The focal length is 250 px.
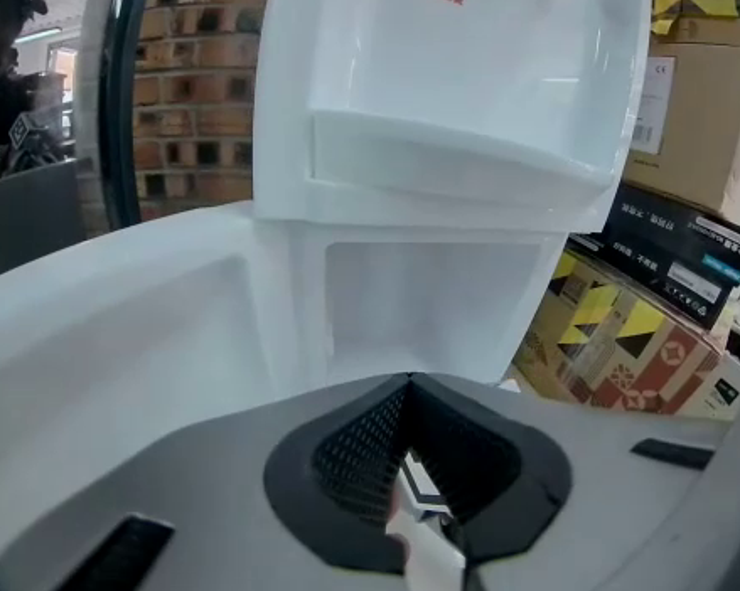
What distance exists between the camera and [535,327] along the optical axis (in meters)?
0.44

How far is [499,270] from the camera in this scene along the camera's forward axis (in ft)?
0.90

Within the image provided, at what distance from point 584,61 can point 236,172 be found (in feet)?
1.56

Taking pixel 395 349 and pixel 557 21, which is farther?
pixel 395 349

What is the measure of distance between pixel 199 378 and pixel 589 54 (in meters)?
0.37

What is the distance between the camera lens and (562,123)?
133 mm

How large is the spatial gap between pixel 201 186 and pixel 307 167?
393 millimetres

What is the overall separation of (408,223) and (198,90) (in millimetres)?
431

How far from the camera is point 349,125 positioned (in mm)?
87

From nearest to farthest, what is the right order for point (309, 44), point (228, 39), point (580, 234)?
point (309, 44), point (228, 39), point (580, 234)

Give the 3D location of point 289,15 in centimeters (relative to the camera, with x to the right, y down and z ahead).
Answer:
(-3.9, -10.9, 6.4)

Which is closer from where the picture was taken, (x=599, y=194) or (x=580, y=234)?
(x=599, y=194)

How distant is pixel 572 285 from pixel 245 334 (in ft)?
1.50

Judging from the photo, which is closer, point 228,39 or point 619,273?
point 228,39

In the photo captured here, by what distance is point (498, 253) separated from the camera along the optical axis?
0.877 ft

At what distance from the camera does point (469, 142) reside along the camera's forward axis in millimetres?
83

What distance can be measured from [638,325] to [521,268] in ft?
0.76

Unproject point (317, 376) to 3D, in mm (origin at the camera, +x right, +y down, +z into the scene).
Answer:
(-46, 72, 229)

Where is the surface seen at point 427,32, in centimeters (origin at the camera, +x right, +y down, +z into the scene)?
(2.6, -14.1, 8.9)

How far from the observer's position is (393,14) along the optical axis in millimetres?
81

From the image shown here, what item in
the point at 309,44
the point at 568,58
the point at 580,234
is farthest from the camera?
the point at 580,234

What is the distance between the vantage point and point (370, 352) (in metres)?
0.43

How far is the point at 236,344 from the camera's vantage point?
15.3 centimetres
